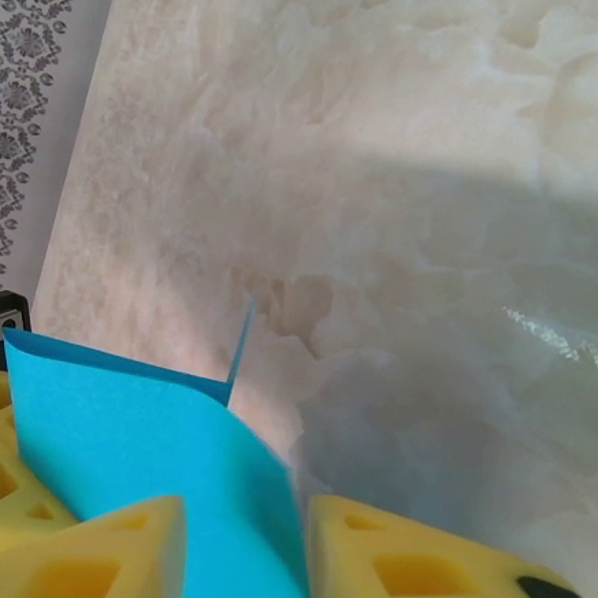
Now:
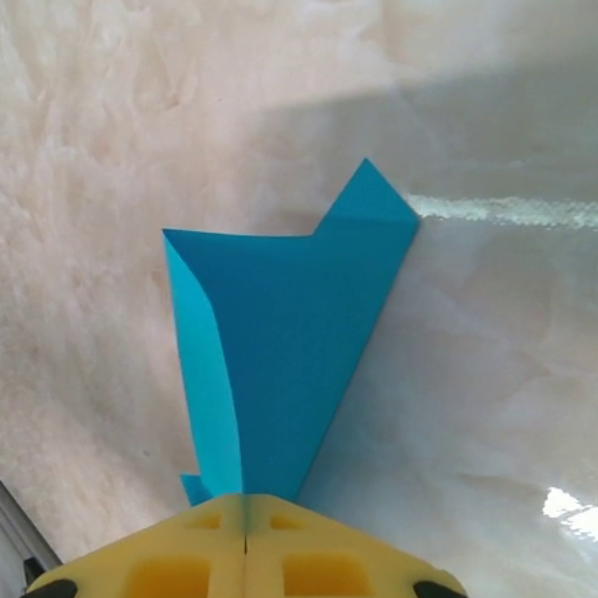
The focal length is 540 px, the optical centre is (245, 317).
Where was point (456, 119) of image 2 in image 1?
[587, 221]
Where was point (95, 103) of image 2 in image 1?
[246, 98]
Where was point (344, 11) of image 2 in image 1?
[513, 83]
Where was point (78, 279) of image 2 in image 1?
[165, 251]
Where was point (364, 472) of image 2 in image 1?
hidden
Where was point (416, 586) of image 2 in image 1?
on the gripper
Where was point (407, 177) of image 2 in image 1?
[513, 261]
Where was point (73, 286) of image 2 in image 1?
[158, 256]
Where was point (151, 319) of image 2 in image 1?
[214, 311]
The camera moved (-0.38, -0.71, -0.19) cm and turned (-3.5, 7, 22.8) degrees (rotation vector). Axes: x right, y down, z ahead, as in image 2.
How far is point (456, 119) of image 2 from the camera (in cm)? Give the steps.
Match in image 1: (587, 221)
Lens distortion: small
With the camera's turn undone = (587, 221) rotated by (3.5, -7, -22.8) degrees = (442, 86)
Disparity in y = 86 − 119 = -33 px
Pixels from centre = 86 − 317 = -231 px
Depth = (focal length × move down − pixels from centre × move ahead) / disparity = (540 × (-0.71) − (-231) × (-0.19)) / (-33) = (-383.4 − 43.89) / (-33) = -427.29 / (-33) = 12.9 cm
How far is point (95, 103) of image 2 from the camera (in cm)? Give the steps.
Match in image 1: (246, 98)
Lens distortion: small
With the camera's turn undone = (246, 98) rotated by (3.5, -7, -22.8) degrees = (85, 86)
Disparity in y = 86 − 103 = -17 px
Pixels from centre = 86 − 317 = -231 px
Depth = (focal length × move down − pixels from centre × move ahead) / disparity = (540 × (-0.71) − (-231) × (-0.19)) / (-17) = (-383.4 − 43.89) / (-17) = -427.29 / (-17) = 25.1 cm
